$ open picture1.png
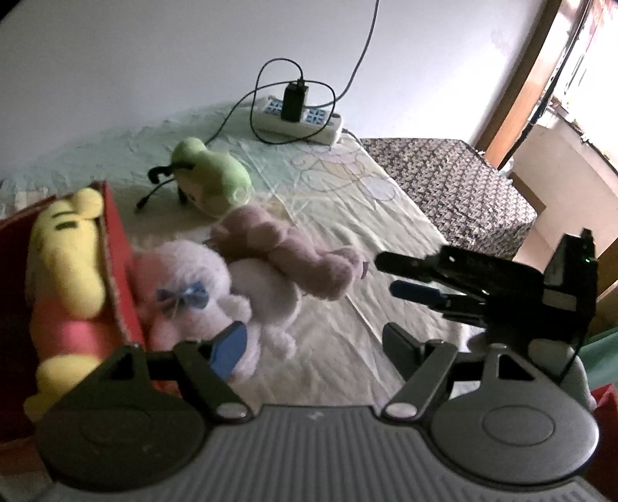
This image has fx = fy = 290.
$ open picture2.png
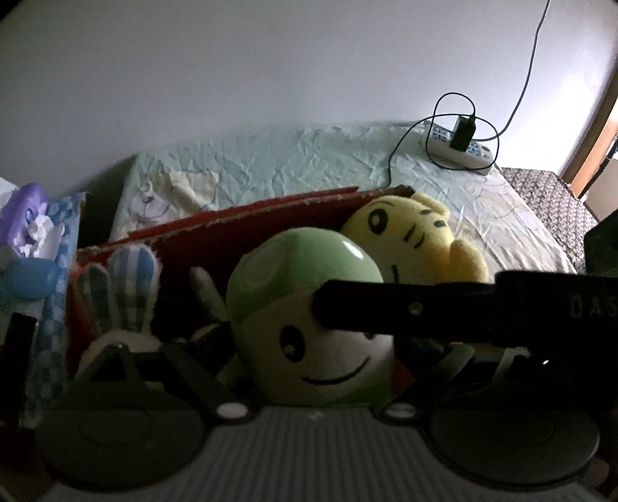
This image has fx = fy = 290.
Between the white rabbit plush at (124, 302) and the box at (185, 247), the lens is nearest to the white rabbit plush.
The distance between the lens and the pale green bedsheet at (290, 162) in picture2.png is 47.6 centimeters.
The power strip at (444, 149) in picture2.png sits 53.1 centimeters from the camera.
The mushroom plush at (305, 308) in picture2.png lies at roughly 9.1 centimeters from the camera.
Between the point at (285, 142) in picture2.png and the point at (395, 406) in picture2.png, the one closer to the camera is the point at (395, 406) in picture2.png.
